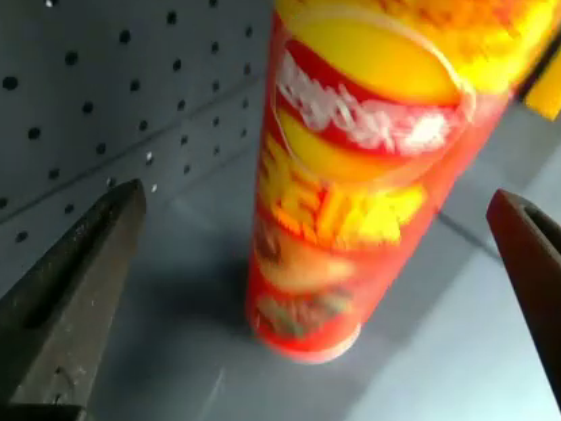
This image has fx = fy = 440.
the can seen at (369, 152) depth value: 0.11 metres
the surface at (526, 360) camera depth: 0.23 metres
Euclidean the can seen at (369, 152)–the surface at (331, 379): 0.14 metres
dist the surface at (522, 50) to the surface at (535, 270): 0.05 metres
